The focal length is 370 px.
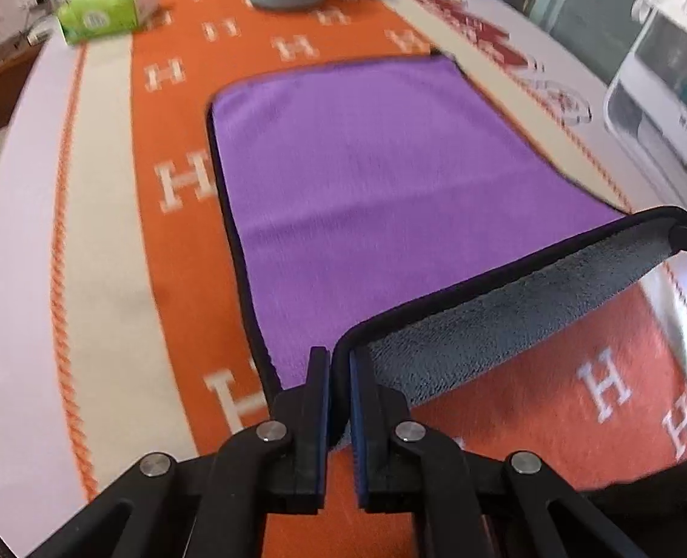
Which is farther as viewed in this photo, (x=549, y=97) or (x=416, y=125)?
(x=549, y=97)

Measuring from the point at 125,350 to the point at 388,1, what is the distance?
1.961 feet

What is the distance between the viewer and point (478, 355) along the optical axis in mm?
130

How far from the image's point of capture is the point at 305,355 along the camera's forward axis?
0.212 meters

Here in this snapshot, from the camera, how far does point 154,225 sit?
243 millimetres

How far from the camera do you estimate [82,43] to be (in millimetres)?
366

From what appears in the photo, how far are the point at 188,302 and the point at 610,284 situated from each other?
9.66 inches

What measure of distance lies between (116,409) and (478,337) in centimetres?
20.0

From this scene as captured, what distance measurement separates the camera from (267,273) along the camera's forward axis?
0.232m

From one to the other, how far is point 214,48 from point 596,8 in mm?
782

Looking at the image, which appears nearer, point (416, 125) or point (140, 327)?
point (140, 327)

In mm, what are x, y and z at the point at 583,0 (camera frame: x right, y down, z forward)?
(540, -603, 519)

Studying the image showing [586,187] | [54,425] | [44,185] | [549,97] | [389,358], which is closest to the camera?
[389,358]

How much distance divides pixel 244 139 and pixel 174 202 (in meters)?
0.079

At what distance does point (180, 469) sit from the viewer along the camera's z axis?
66mm

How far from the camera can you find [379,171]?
28.2cm

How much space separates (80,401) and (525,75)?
59.4 cm

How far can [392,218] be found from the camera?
10.34 inches

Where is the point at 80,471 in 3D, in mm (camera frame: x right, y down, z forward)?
(-157, 118, 161)

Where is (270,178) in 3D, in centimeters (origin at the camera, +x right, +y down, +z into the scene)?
(-5.4, -7.5, 26.7)

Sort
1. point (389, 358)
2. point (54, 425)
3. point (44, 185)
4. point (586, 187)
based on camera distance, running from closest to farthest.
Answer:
1. point (389, 358)
2. point (54, 425)
3. point (44, 185)
4. point (586, 187)

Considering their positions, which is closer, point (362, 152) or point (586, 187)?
point (362, 152)

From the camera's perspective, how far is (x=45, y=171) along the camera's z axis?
0.255 metres
